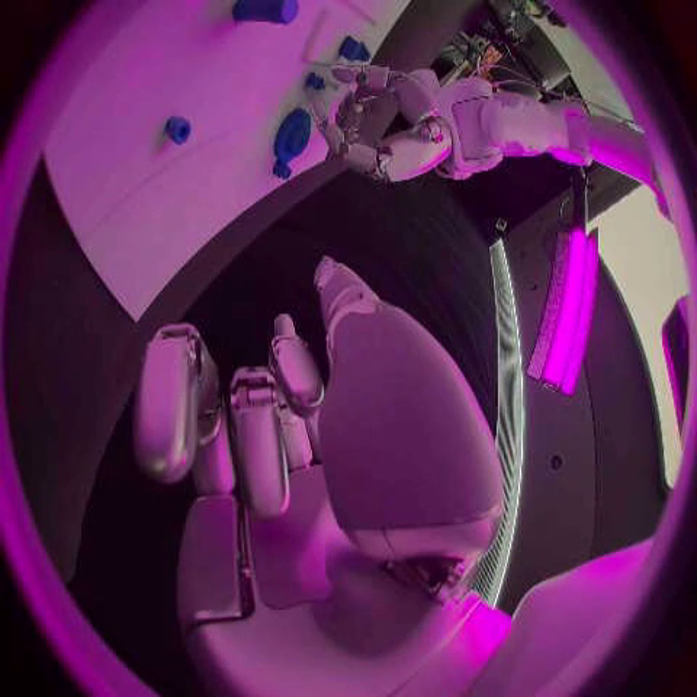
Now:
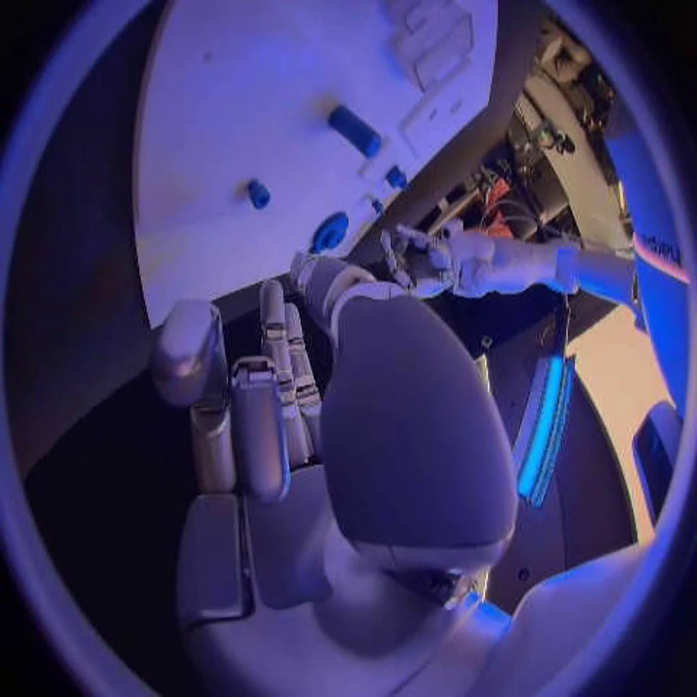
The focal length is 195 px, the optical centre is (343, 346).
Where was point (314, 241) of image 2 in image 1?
[275, 152]
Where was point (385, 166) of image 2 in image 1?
[333, 40]
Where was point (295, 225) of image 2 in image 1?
[244, 143]
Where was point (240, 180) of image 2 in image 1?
[158, 128]
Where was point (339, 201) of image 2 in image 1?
[286, 96]
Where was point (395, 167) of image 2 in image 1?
[348, 37]
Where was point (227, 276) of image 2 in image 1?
[188, 229]
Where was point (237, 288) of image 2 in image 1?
[206, 236]
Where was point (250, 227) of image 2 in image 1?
[189, 167]
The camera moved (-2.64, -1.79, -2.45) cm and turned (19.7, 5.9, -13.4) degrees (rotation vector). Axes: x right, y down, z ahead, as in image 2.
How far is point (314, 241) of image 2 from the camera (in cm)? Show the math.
Same point in image 1: (275, 152)
Lens distortion: too large to triangulate
Depth by eye ~ 26.7 cm
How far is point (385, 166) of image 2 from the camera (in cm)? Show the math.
Same point in image 1: (333, 40)
Lens distortion: too large to triangulate
Depth by eye ~ 21.2 cm
